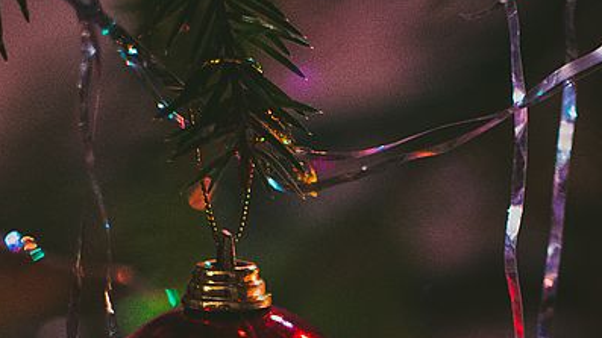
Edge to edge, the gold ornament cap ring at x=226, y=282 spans 17 millimetres.
